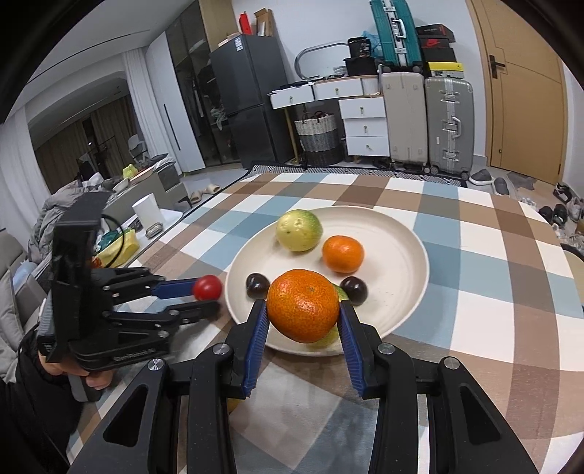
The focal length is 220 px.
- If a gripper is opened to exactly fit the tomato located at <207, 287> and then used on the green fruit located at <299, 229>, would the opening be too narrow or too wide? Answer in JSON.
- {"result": "too narrow"}
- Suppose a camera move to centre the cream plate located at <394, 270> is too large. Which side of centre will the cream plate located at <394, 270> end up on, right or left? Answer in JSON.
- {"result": "left"}
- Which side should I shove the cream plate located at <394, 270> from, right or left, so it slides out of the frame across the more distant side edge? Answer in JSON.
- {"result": "right"}
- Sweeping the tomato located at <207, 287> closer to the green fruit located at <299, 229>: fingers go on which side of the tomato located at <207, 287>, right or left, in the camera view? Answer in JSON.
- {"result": "left"}
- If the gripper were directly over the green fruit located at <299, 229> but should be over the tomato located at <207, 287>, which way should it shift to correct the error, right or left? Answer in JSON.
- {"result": "left"}
